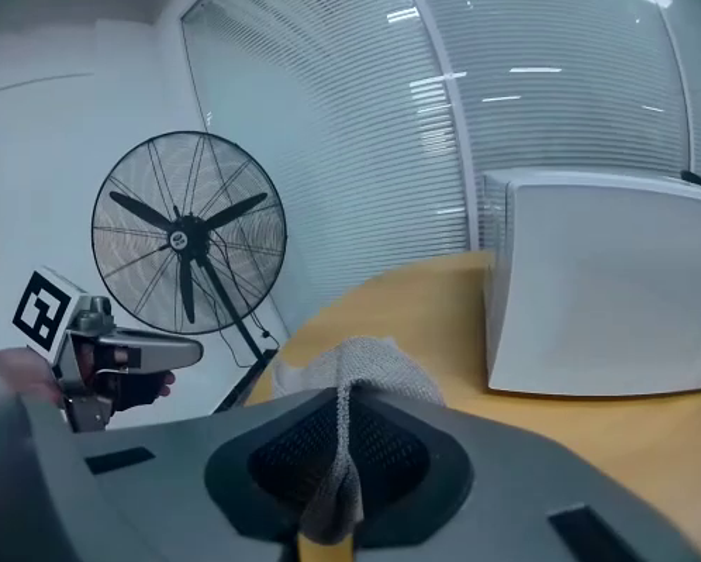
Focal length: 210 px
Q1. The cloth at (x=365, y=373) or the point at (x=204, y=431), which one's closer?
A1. the point at (x=204, y=431)

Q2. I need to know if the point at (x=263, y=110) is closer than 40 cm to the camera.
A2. no

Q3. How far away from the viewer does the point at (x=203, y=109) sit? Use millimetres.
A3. approx. 791 mm

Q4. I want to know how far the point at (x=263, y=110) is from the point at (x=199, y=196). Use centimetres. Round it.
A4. approx. 47 cm

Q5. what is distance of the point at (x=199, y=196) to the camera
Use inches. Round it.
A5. approx. 25 in

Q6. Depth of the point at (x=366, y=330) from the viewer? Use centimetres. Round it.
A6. approx. 44 cm

